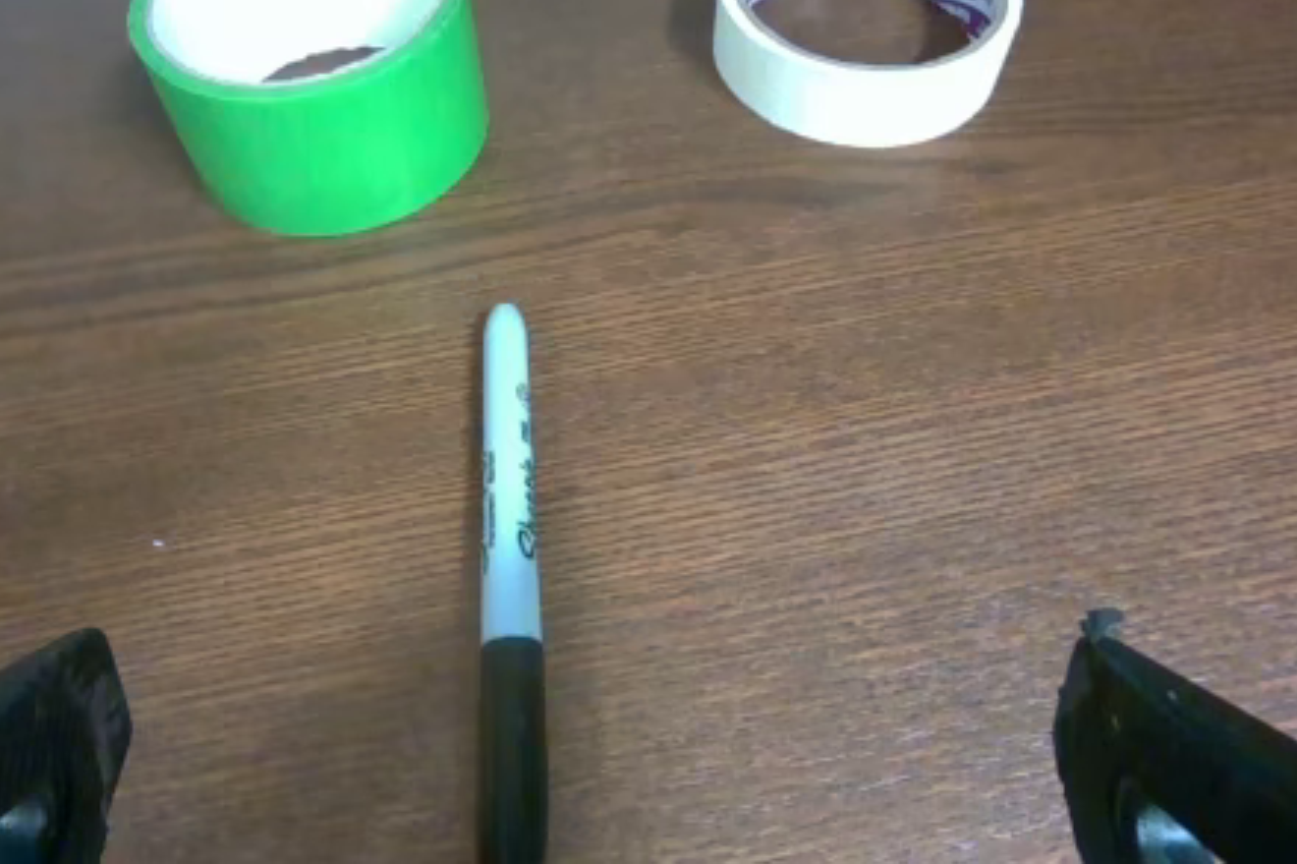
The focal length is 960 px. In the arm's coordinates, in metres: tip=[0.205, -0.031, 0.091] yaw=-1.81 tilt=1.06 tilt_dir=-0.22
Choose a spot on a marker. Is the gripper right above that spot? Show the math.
Marker: pixel (514, 732)
Spot straight below the gripper: (610, 841)
Gap right in the image ≈ -0.017 m
Gap up in the image ≈ 0.016 m
Image right, in the arm's axes = (cos(yaw), sin(yaw)) = (cos(-1.81), sin(-1.81)) = (-0.237, -0.972)
Image up, in the arm's axes = (-sin(yaw), cos(yaw)) = (0.972, -0.237)
Move = gap right * image right + gap up * image up = -0.017 * (-0.237, -0.972) + 0.016 * (0.972, -0.237) = (0.020, 0.013) m
Target = tip + move = (0.205, -0.031) + (0.020, 0.013) = (0.225, -0.018) m
Distance to move = sqrt(0.020^2 + 0.013^2) = 0.024 m
Lined up (within 0.02 m)? 0.024 >= 0.02, so no
